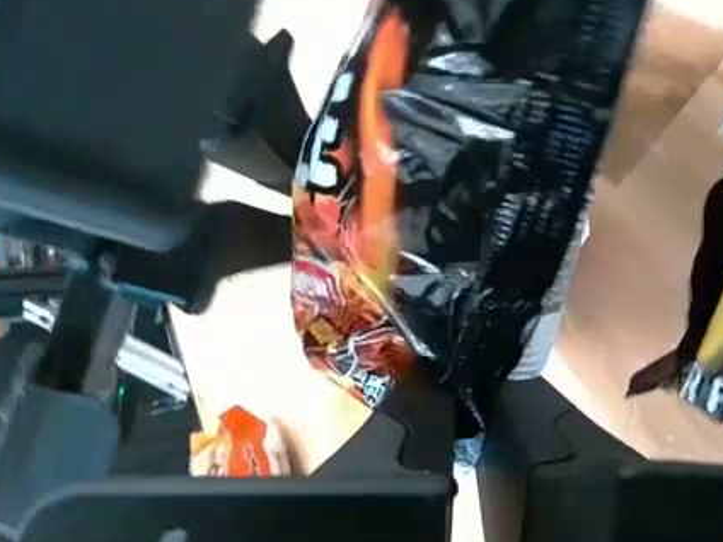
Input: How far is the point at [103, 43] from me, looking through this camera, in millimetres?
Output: Maybe 74mm.
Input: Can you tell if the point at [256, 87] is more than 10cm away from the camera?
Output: Yes
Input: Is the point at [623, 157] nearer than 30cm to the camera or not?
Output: Yes
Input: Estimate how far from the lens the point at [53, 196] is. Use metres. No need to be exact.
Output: Close to 0.08m.
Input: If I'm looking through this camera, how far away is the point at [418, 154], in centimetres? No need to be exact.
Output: 8cm or so.
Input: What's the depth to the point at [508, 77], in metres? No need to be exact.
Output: Close to 0.07m.
